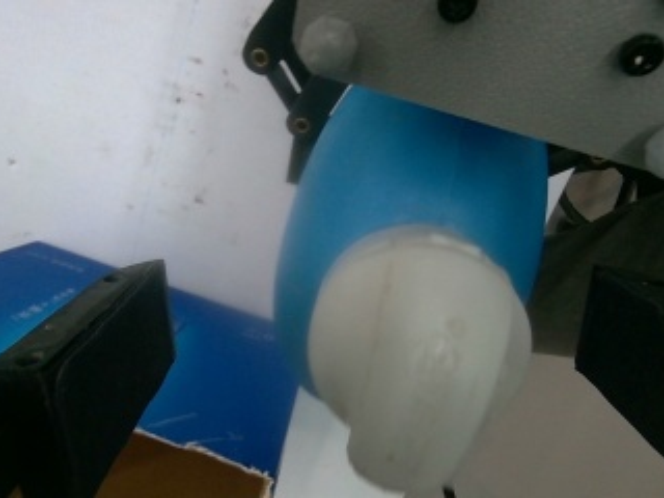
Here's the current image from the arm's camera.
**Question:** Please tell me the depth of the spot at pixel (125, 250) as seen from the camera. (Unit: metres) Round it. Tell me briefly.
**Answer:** The distance from the camera to the spot at pixel (125, 250) is 0.37 metres.

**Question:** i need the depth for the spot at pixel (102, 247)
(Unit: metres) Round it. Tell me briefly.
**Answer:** In camera coordinates, the spot at pixel (102, 247) has a depth of 0.37 metres.

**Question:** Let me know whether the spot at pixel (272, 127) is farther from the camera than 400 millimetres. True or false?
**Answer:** False.

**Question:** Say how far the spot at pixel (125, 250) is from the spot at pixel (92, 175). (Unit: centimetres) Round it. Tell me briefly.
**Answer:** distance from the spot at pixel (125, 250) to the spot at pixel (92, 175) is roughly 7 centimetres

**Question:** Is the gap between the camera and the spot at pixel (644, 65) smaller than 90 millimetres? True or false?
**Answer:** True.

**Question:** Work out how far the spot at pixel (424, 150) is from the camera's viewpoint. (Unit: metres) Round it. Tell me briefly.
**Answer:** From the viewpoint of this photo, the spot at pixel (424, 150) is 0.09 metres away.

